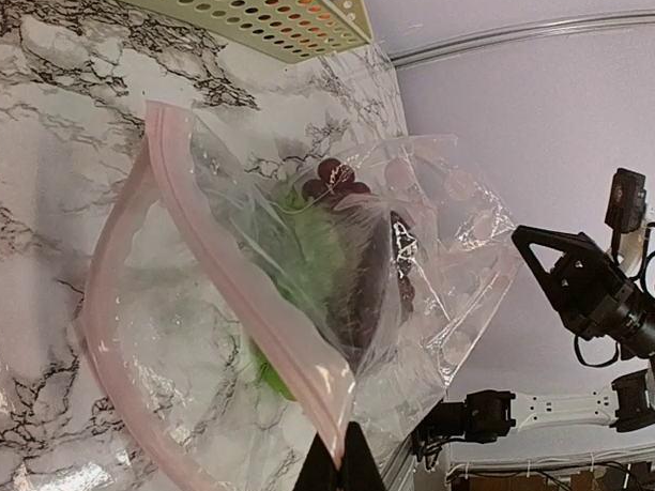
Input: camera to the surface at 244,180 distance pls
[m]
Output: 0.24 meters
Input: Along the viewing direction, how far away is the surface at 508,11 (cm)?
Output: 61 centimeters
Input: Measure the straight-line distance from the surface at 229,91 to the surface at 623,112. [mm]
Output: 833 millimeters
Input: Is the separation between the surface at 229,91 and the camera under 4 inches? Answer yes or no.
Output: no
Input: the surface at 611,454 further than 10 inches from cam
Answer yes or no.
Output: yes
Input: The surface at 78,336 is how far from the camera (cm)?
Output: 12 centimeters
